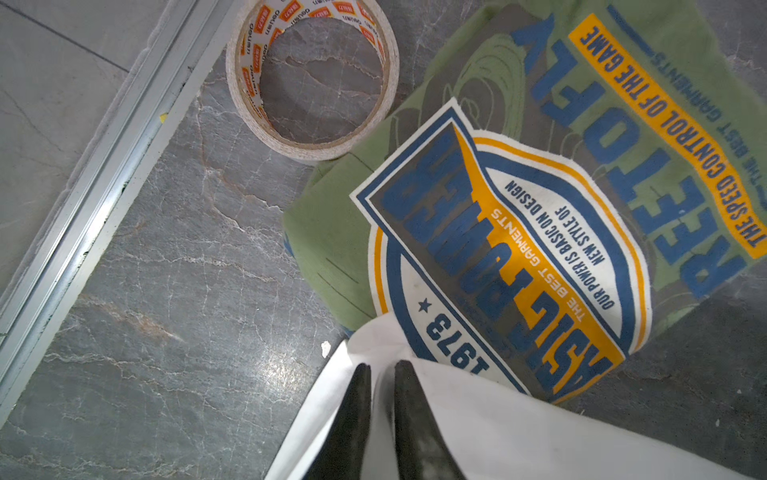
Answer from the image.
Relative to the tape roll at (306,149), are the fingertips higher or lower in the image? lower
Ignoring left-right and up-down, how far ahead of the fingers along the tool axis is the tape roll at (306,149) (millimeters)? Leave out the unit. 83
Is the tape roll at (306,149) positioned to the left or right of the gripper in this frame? left
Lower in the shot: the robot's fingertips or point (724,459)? point (724,459)
